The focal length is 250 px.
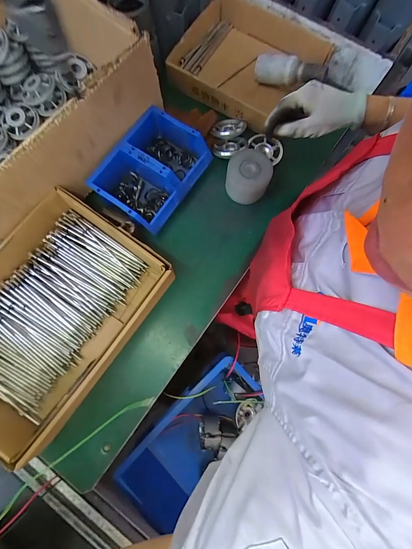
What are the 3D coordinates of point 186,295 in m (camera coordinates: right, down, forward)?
(-0.039, 0.042, 0.510)

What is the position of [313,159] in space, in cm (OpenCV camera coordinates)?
(23.1, -24.6, 54.4)

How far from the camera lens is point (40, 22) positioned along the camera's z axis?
0.23m

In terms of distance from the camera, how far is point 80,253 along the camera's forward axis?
48.5 centimetres

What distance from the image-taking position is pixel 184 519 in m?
0.27

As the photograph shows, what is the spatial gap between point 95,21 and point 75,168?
0.25 metres

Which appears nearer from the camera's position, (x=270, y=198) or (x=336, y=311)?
(x=336, y=311)

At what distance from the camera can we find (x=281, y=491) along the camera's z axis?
0.20 metres

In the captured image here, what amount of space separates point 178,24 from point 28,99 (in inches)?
14.05

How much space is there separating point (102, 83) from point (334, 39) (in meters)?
0.52

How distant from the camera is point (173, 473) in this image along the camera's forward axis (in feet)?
2.16

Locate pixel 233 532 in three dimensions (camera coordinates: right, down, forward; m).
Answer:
(0.023, 0.218, 0.214)

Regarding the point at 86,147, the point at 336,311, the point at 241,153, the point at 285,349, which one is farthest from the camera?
the point at 241,153

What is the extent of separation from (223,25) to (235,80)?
13.9cm

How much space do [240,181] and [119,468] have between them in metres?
0.64

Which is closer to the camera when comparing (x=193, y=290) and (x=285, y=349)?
(x=285, y=349)

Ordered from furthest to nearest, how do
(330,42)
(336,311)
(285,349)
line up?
(330,42) > (285,349) > (336,311)

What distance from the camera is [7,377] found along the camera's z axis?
1.433ft

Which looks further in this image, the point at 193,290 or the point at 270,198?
the point at 270,198

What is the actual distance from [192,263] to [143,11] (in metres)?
0.52

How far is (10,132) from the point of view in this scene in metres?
0.53

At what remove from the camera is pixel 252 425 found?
11.17 inches

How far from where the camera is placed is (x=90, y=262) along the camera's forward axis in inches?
19.07
